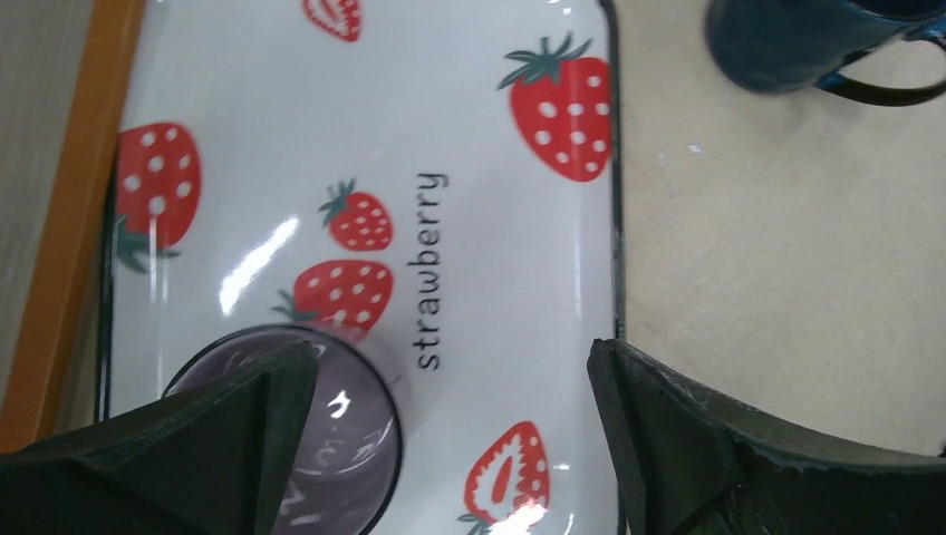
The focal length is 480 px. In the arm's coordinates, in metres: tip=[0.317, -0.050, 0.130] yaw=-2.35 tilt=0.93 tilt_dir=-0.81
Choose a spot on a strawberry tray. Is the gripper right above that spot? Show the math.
Strawberry tray: pixel (366, 188)
Where the gripper would land: (457, 339)
Gap right in the picture ≈ -0.050 m
Gap up in the picture ≈ 0.082 m
Picture right, in the arm's axes = (cos(yaw), sin(yaw)) = (cos(-2.35), sin(-2.35)) = (-0.703, -0.711)
Picture up, in the arm's axes = (-sin(yaw), cos(yaw)) = (0.711, -0.703)
Move = gap right × picture right + gap up × picture up = -0.050 × (-0.703, -0.711) + 0.082 × (0.711, -0.703) = (0.093, -0.022) m
New position = tip + move = (0.317, -0.050) + (0.093, -0.022) = (0.410, -0.072) m
Distance to move = √(0.093² + (-0.022)²) = 0.096 m
Lined up (within 0.02 m)? 0.096 ≥ 0.02, so no
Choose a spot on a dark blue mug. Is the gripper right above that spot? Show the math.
Dark blue mug: pixel (783, 41)
Where the gripper would land: (457, 339)
Gap right in the picture ≈ 0.170 m
Gap up in the picture ≈ 0.155 m
Picture right, in the arm's axes = (cos(yaw), sin(yaw)) = (cos(-2.35), sin(-2.35)) = (-0.703, -0.711)
Picture up, in the arm's axes = (-sin(yaw), cos(yaw)) = (0.711, -0.703)
Move = gap right × picture right + gap up × picture up = 0.170 × (-0.703, -0.711) + 0.155 × (0.711, -0.703) = (-0.009, -0.230) m
New position = tip + move = (0.317, -0.050) + (-0.009, -0.230) = (0.308, -0.280) m
Distance to move = √((-0.009)² + (-0.230)²) = 0.230 m
Lined up (within 0.02 m)? 0.230 ≥ 0.02, so no
